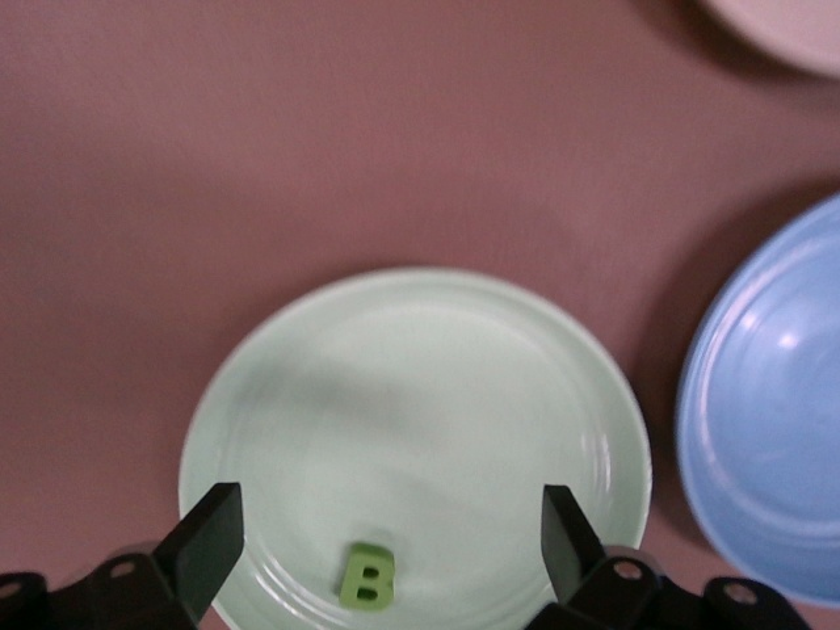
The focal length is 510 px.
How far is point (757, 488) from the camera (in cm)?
24.5
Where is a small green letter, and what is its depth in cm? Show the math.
Position in the image: (369, 574)
Edges: (345, 573), (393, 583)
Apparent size = sqrt((393 - 345)**2 + (583 - 573)**2) = 49 px
Physical size ~ 2.3 cm
Depth = focal length * physical size / apparent size = 510 * 2.3 / 49 = 23.9 cm
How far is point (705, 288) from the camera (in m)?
0.23
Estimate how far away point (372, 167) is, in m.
0.21
